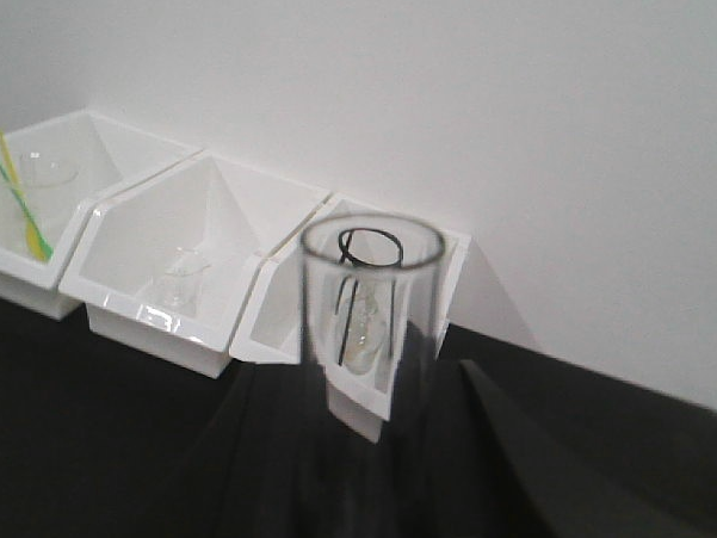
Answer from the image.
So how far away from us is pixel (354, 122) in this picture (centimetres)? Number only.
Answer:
61.6
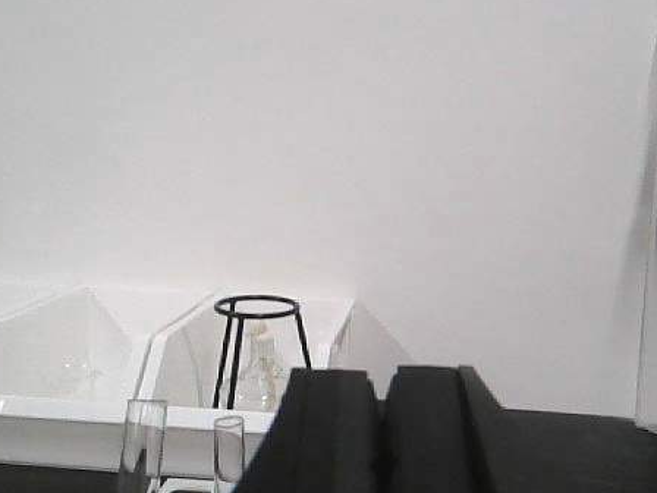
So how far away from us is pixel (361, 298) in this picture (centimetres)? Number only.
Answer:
81.9
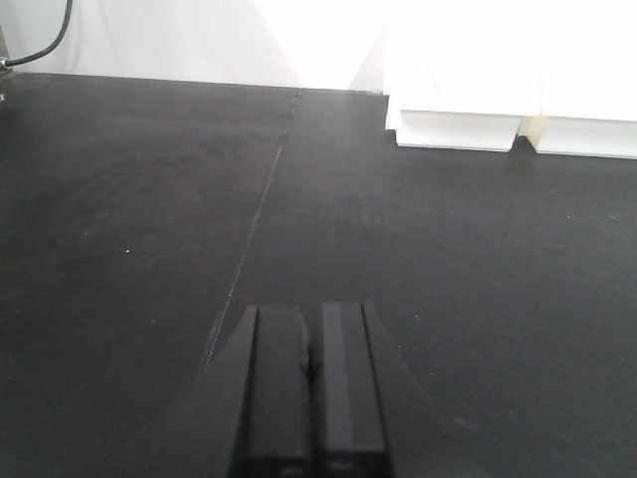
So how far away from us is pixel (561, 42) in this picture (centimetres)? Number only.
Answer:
69.5
